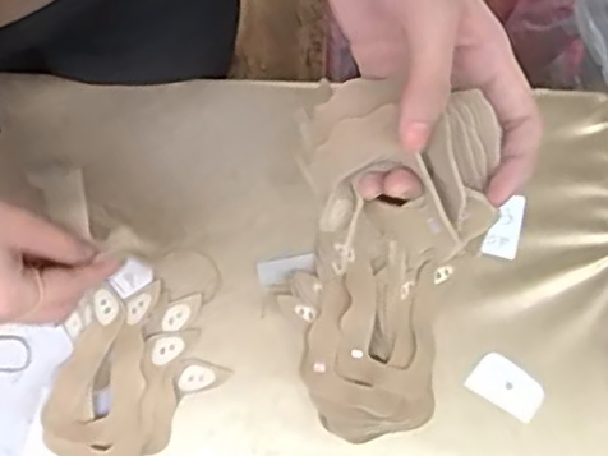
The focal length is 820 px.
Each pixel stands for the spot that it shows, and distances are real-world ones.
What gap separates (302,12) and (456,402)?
1.554ft

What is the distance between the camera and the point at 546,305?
0.63 m

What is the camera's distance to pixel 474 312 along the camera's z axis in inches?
24.49

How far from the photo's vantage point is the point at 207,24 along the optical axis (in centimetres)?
64.8

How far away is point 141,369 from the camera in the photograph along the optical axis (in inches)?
22.70

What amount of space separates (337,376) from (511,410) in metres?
0.13

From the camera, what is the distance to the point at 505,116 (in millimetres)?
364

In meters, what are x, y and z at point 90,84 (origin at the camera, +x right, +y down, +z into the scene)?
(-0.169, -0.112, 0.636)

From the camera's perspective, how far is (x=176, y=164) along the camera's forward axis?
62.9cm

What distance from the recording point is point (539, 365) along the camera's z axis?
617 millimetres

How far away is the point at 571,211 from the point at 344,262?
17.7 centimetres

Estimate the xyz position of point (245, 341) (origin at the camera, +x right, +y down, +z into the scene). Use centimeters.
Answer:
(-4.3, 8.3, 59.8)

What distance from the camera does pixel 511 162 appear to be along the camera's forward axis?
14.19 inches

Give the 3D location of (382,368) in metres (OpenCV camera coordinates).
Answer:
(0.054, 0.098, 0.578)

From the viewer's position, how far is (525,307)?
2.060 ft

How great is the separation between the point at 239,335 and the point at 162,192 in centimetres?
12.4
